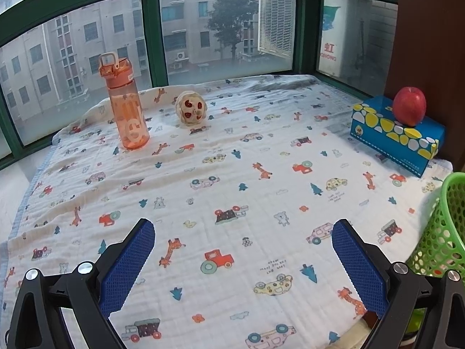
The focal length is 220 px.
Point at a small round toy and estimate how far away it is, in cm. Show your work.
Location: (191, 107)
Endpoints: (178, 115), (203, 99)
Apparent size = sqrt((203 - 178)**2 + (115 - 99)**2) = 30 px
Actual size ~ 7.8 cm
Distance = focal length * actual size / apparent size = 220 * 7.8 / 30 = 57.2 cm
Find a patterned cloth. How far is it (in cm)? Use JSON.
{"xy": [242, 288], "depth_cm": 24.2}
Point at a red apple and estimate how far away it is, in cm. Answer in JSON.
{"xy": [410, 104], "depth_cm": 35.4}
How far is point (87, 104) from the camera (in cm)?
59.9
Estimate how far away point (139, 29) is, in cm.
55.2
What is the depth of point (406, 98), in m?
0.358
